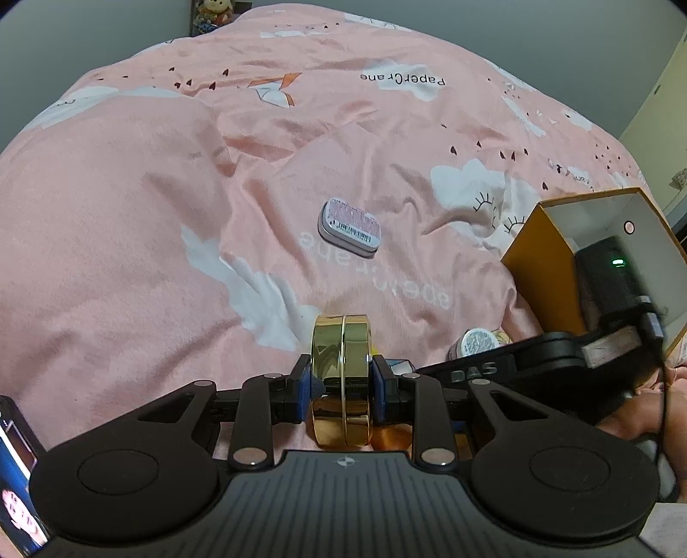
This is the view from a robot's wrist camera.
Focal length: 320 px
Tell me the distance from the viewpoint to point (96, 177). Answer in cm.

13.1 centimeters

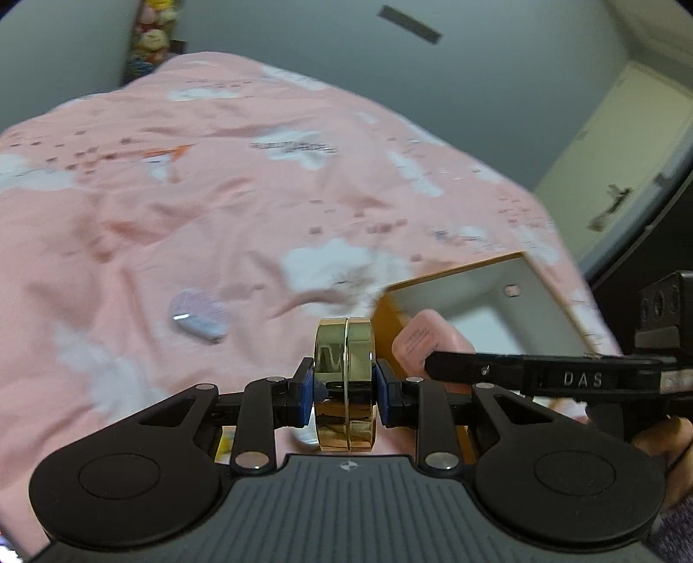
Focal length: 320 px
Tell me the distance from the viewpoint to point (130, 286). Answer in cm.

28.5 centimeters

